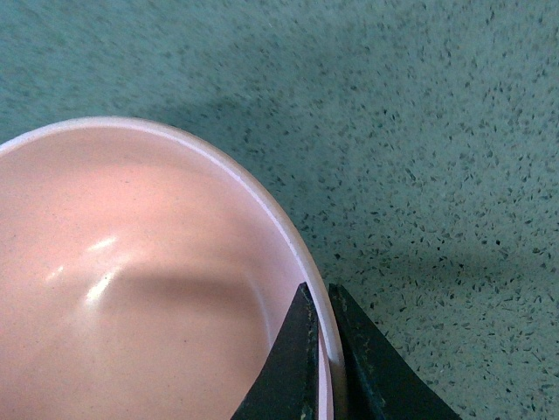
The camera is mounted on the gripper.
Point 211,119 lies at roughly 6.9 inches from the camera.
Between point 409,103 and point 195,274, the nearer to the camera turns out to be point 195,274.
The estimated depth of point 104,393 from the camera is 5.1 inches.
